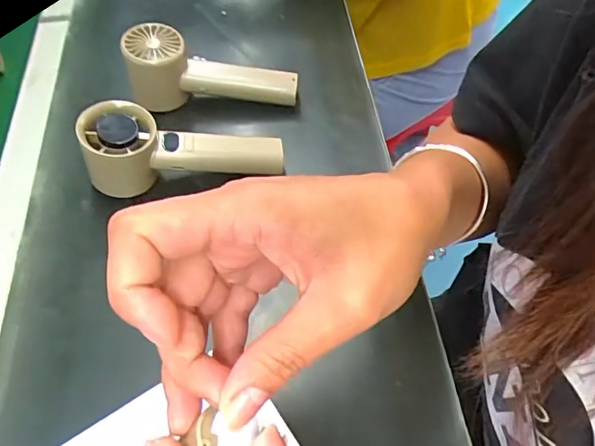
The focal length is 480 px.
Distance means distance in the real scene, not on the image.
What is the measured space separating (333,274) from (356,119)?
0.331 metres

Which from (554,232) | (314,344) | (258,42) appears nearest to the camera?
(314,344)

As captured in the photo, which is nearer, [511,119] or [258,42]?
[511,119]

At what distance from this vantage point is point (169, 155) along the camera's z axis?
1.269 feet

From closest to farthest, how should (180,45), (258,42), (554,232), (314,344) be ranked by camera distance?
(314,344) → (554,232) → (180,45) → (258,42)

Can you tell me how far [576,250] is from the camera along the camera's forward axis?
8.34 inches

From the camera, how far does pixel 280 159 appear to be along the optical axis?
41.1 centimetres

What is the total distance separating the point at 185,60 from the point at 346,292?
347mm

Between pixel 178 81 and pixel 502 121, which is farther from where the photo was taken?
pixel 178 81

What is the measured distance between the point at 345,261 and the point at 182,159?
0.856ft

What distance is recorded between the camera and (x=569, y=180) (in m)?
0.215

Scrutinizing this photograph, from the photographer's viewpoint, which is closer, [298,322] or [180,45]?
[298,322]

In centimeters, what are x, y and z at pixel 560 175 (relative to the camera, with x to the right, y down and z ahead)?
(11.9, -2.1, 21.9)

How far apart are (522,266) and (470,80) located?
0.135 meters

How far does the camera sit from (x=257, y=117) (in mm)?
462

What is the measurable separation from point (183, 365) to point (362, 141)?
0.327 m

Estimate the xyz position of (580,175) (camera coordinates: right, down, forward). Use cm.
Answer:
(12.3, -2.1, 21.0)

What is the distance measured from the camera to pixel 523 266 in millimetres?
237

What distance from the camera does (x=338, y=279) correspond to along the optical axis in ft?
0.530

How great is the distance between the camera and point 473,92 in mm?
308

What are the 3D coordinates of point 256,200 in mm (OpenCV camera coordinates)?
(-13, -7, 155)

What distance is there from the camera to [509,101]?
284mm

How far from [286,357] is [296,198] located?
2.09 inches
